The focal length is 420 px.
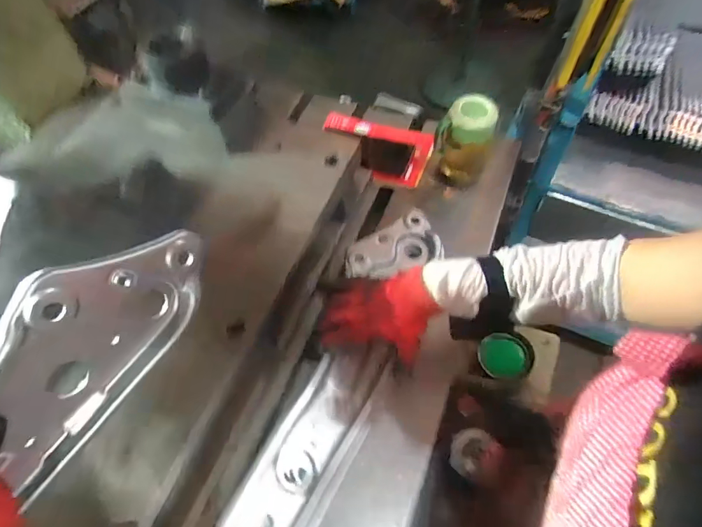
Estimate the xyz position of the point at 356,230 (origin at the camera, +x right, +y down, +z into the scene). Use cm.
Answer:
(0.8, -5.2, 64.6)

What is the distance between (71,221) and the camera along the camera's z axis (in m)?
0.392

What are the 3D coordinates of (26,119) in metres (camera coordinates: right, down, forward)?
(-0.571, -0.253, 0.737)

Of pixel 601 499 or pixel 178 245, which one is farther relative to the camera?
pixel 178 245

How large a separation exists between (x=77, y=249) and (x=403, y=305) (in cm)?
32.0

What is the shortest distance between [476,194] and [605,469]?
499 mm

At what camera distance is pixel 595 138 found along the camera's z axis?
3.375ft

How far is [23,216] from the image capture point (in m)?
0.349

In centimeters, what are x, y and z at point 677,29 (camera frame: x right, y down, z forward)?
(89.5, -64.0, 115.0)

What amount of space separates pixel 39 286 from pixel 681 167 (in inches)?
47.34

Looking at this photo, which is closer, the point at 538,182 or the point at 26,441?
the point at 26,441

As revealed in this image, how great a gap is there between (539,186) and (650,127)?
0.276 metres

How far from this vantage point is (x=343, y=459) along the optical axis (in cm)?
46.2

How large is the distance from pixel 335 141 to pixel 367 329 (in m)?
0.267

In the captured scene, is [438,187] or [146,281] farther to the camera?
[438,187]

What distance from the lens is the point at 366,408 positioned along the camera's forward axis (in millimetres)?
480

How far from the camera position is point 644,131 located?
98.3cm

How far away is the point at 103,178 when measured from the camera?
1.482 ft

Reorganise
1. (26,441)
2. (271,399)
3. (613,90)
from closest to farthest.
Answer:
1. (26,441)
2. (271,399)
3. (613,90)

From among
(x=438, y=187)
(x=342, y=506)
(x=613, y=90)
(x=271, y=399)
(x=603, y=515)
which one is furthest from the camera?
(x=613, y=90)

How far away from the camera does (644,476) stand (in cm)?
21.8

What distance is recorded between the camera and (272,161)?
573 millimetres

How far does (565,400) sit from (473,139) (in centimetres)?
39.5
